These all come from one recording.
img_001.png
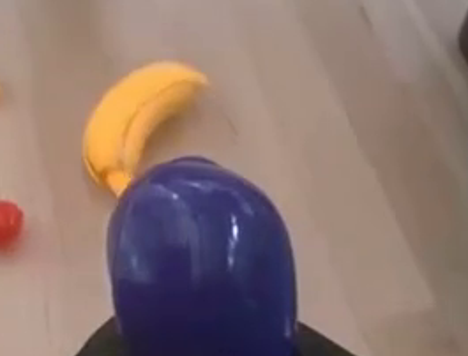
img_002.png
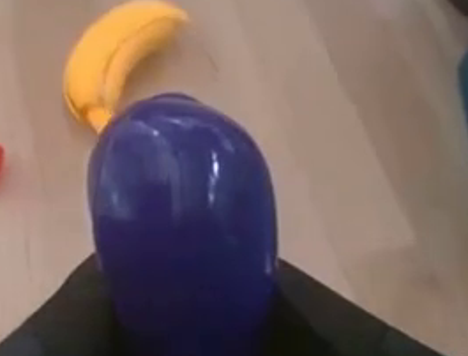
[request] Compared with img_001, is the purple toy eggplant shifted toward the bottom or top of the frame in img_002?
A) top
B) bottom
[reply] A
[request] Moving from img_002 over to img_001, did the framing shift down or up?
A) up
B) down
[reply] A
